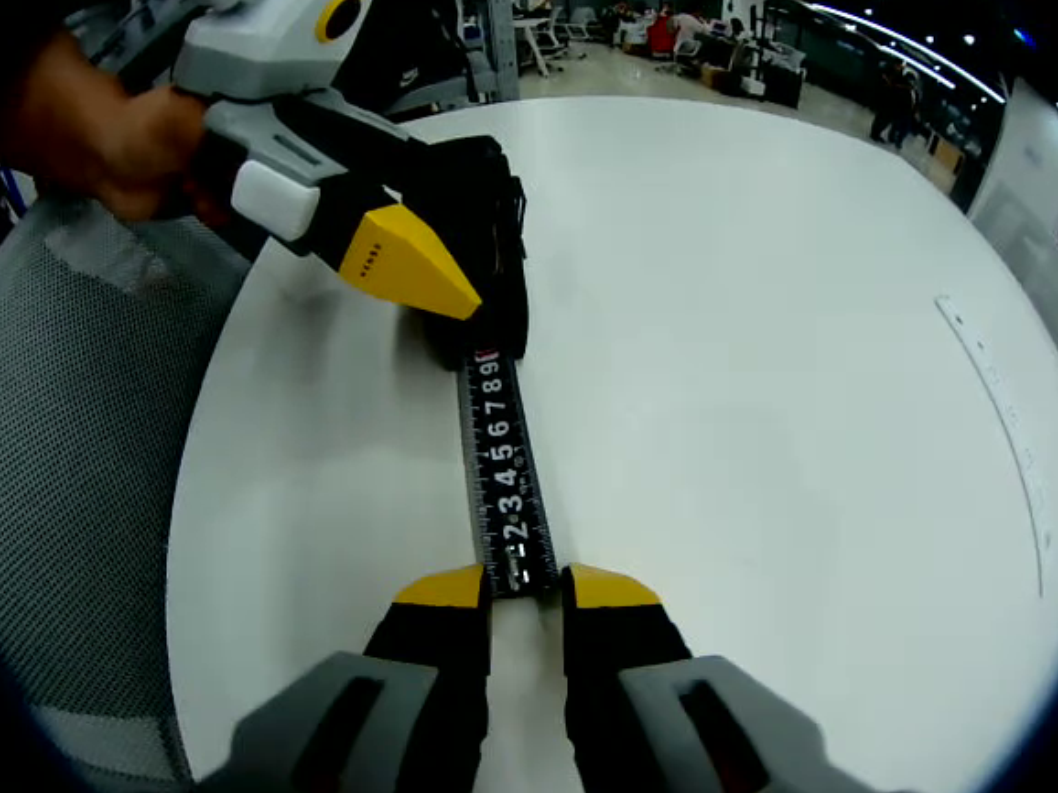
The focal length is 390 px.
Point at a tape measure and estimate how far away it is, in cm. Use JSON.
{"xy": [509, 517], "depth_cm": 12.5}
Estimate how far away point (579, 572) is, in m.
0.100
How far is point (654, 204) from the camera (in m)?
0.249
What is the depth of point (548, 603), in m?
0.118
